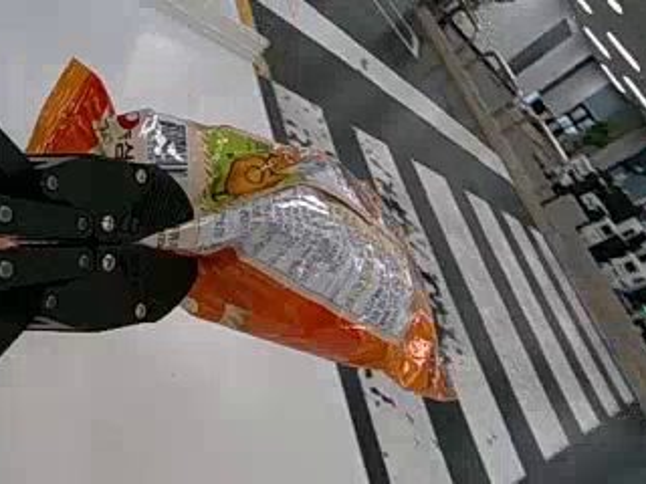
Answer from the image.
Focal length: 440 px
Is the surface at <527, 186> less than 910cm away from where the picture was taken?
yes

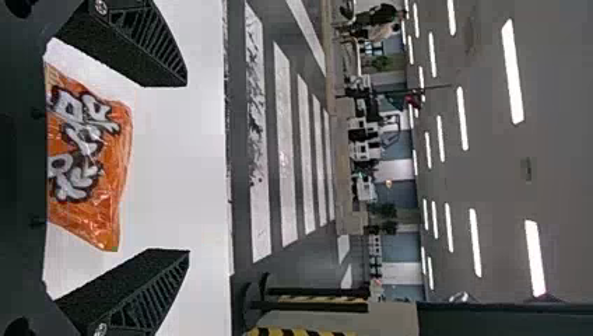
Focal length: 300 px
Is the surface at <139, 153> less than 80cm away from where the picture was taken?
yes

